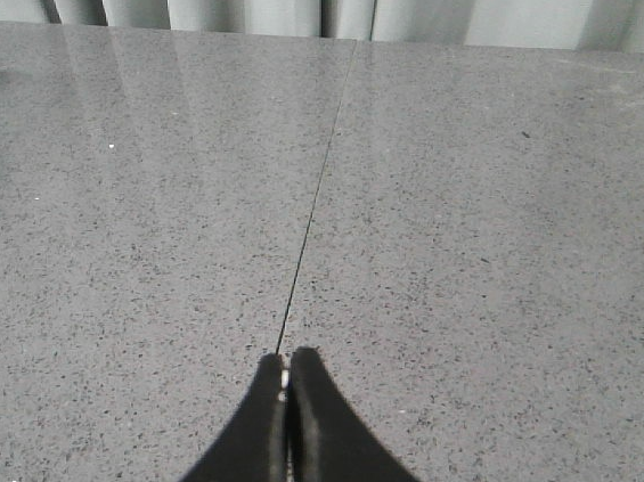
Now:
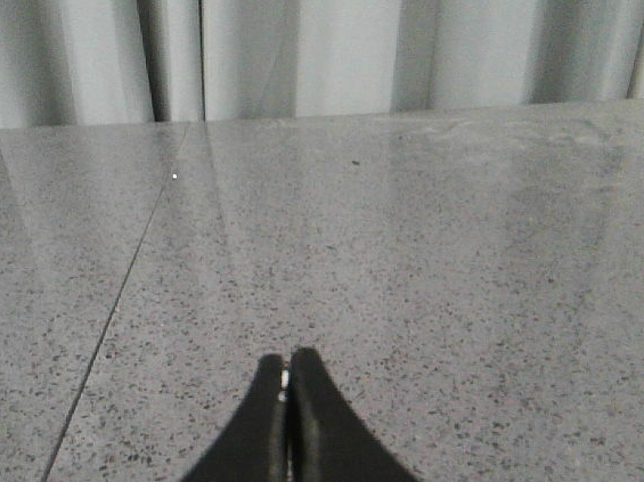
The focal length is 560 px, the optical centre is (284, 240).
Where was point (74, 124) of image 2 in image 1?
[244, 33]
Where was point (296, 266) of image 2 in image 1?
[450, 279]
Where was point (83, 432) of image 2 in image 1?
hidden
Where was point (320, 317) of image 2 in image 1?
[466, 349]
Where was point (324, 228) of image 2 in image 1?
[481, 231]
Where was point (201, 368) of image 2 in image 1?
[360, 385]
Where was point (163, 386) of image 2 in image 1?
hidden
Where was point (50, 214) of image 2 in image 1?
[230, 167]
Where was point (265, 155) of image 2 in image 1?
[430, 108]
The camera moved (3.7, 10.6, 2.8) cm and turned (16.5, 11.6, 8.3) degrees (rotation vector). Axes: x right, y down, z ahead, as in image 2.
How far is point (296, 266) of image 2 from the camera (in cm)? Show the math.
In image 1: (450, 279)
Lens distortion: small
Corrected for the turn = (450, 279) rotated by (-16.5, -11.6, -8.3) degrees = (353, 427)
Shift in y = 427 − 266 = 161 px
Pixels from centre = 427 − 240 = 187 px
Depth = (focal length × move down − pixels from centre × move ahead) ÷ shift = (560 × 10.6 − 187 × 2.8) ÷ 161 = (5936 − 523.6) ÷ 161 = 5412.4 ÷ 161 = 33.6 cm
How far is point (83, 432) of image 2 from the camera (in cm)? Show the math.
In image 1: hidden, so can't triangulate
Depth ≈ 22.0 cm
